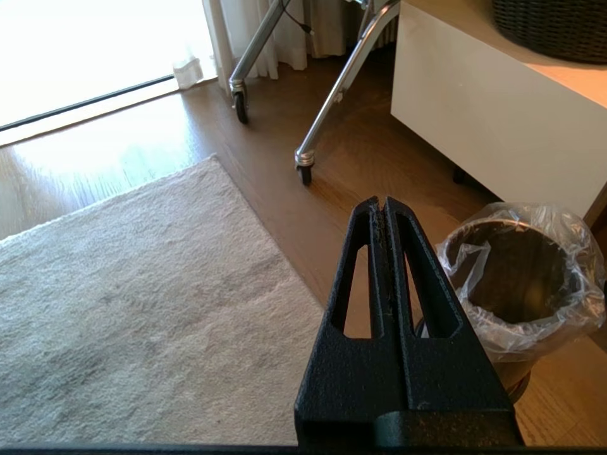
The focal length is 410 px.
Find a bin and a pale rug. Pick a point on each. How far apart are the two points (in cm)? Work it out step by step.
Bin: pixel (520, 277), depth ≈ 69.1 cm
Pale rug: pixel (118, 304), depth ≈ 90.3 cm
Offset in the image plane ≈ 80.3 cm
Depth offset = 90.3 - 69.1 = 21.2 cm
Distance = √(offset in the image plane² + depth offset²) = √(80.3² + 21.2²) = 83.1 cm
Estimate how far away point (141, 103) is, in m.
1.432
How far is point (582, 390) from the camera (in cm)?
78.1
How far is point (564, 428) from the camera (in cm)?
73.7
